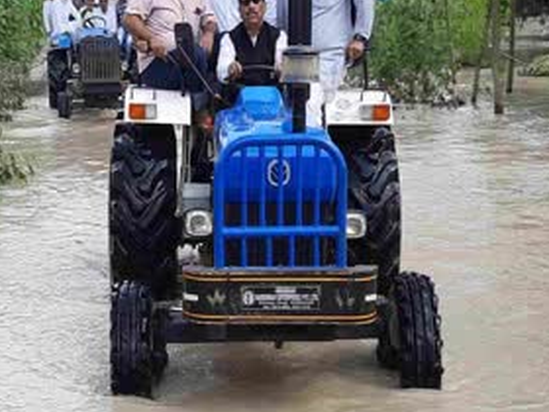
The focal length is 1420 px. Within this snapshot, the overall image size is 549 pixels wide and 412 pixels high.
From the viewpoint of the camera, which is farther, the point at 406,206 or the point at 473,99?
the point at 473,99

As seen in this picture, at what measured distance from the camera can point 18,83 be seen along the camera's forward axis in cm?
2627

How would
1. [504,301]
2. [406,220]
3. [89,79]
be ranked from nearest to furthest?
[504,301] < [406,220] < [89,79]

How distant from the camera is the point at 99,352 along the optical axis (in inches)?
308

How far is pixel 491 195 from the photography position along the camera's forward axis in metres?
13.9

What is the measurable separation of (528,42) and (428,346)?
45.8 meters

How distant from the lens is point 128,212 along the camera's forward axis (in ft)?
23.5

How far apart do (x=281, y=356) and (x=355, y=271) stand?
148 cm

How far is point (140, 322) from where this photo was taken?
22.0 feet

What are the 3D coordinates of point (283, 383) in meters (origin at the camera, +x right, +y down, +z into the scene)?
(0.04, 0.90, 7.17)

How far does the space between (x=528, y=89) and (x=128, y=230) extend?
24108 mm

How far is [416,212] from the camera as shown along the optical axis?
12.8m

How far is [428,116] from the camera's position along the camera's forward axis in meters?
23.3

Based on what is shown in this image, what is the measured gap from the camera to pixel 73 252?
10971 mm

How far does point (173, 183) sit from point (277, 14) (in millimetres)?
1821

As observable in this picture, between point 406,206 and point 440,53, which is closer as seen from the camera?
point 406,206

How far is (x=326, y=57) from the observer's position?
8739 mm

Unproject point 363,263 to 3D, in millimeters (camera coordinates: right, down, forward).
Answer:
(452, 295, 7251)

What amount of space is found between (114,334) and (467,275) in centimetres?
380

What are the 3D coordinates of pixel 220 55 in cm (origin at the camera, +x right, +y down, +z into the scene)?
(-29, -81, 766)

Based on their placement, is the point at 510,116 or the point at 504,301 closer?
the point at 504,301

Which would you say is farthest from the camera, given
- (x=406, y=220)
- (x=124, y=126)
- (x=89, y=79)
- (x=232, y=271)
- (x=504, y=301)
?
(x=89, y=79)

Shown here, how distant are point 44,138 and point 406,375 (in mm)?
14042
